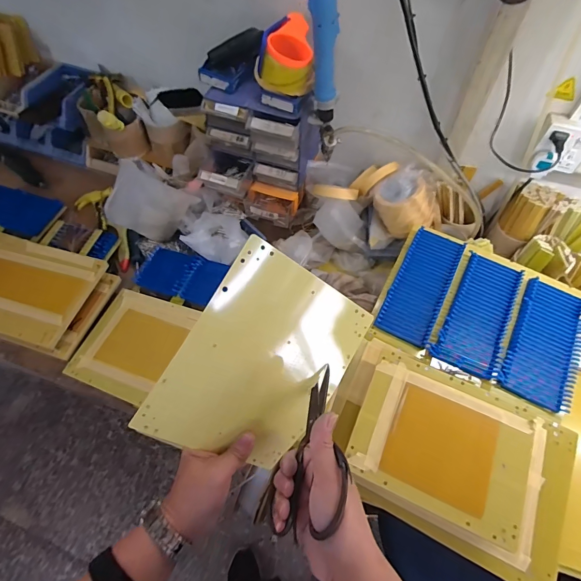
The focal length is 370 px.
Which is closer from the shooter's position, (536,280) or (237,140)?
(536,280)

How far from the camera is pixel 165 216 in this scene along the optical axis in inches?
32.99

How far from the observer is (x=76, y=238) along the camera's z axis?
817mm

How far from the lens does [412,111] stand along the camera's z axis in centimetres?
78.0

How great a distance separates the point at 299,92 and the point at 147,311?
0.525 meters

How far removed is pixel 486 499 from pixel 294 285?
1.358 ft

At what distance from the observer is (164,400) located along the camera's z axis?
1.299 feet

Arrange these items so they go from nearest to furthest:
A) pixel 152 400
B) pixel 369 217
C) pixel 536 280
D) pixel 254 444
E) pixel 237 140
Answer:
pixel 152 400
pixel 254 444
pixel 536 280
pixel 237 140
pixel 369 217

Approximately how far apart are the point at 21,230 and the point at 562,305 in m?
1.229

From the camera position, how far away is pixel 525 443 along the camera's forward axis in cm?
54.2

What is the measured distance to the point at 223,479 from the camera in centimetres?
41.3

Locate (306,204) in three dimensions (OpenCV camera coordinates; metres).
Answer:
(0.040, -0.220, 0.932)

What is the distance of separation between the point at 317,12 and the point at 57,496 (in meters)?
1.653

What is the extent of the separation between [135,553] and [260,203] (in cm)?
72.9

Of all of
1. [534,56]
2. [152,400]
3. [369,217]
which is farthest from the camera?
[369,217]

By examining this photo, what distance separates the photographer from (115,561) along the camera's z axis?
1.195 ft

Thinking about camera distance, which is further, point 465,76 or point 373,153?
point 373,153

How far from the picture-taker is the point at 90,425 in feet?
4.712

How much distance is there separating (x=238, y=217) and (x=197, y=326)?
21.03 inches

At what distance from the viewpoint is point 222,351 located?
40.2 cm

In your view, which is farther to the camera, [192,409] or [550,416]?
[550,416]

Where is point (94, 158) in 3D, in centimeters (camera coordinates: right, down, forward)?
(-54.2, -36.4, 101.3)

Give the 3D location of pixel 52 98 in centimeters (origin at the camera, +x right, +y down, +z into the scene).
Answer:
(-64.9, -52.5, 100.0)
